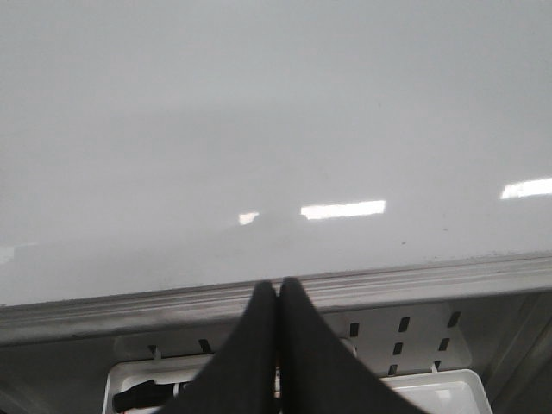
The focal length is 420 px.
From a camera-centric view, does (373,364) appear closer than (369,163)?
No

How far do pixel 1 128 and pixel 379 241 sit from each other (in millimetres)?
197

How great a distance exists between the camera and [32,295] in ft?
0.710

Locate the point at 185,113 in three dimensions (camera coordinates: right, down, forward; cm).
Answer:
(-4.7, -4.2, 21.2)

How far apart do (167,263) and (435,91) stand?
159 mm

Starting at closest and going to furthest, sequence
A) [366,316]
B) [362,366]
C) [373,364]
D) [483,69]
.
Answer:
[362,366] < [483,69] < [366,316] < [373,364]

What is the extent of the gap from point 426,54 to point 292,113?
2.81 inches

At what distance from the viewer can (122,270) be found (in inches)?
8.44

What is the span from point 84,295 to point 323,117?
0.150 meters

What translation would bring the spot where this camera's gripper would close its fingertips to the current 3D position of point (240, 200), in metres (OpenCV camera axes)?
(-0.020, -0.030, 0.095)

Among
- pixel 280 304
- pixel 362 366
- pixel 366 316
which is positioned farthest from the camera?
pixel 366 316

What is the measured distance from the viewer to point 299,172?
0.211m

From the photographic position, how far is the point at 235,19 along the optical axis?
0.210m

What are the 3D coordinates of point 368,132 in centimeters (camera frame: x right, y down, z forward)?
(4.5, -3.3, 21.0)

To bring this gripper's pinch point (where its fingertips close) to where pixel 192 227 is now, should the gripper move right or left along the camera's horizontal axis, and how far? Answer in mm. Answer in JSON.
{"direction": "left", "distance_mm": 44}

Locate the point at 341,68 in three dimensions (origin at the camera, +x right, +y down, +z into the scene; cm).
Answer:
(3.1, -6.4, 21.0)

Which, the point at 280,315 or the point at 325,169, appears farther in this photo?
the point at 325,169

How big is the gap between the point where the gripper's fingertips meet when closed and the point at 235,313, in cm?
10.1

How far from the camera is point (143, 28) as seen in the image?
211mm

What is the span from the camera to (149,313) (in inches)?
8.37

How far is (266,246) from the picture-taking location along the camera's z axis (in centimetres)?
21.2

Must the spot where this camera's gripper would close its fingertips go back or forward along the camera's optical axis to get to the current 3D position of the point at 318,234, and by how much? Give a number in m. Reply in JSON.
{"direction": "forward", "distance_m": 0.094}

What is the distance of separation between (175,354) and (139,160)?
0.195 meters

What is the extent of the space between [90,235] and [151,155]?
51mm

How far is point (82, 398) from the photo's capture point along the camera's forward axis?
0.375 m

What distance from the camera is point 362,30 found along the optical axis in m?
0.209

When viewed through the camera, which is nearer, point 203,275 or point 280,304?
point 280,304
